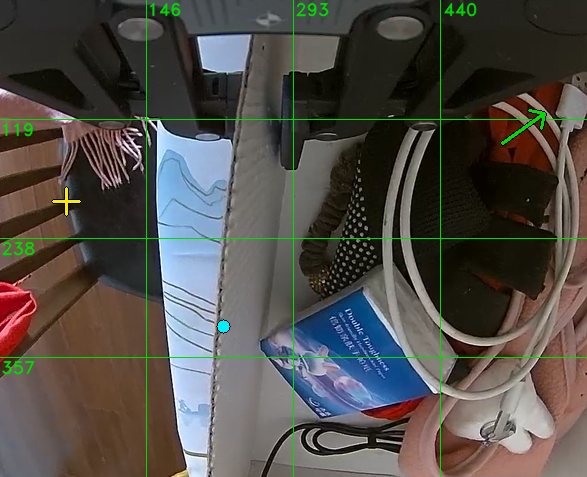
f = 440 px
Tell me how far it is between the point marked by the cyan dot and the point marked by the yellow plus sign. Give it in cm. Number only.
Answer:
56.2
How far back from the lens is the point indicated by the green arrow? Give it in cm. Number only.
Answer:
16.3
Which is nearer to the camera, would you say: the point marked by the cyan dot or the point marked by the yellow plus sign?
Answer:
point marked by the cyan dot
